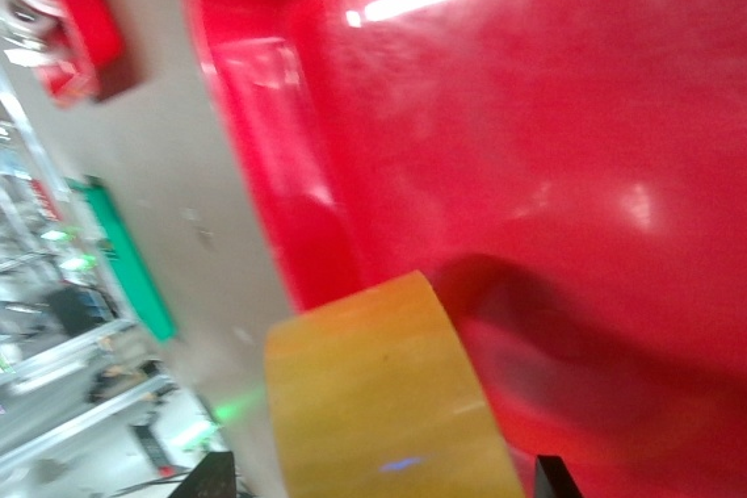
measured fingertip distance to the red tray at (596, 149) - 0.114 meters
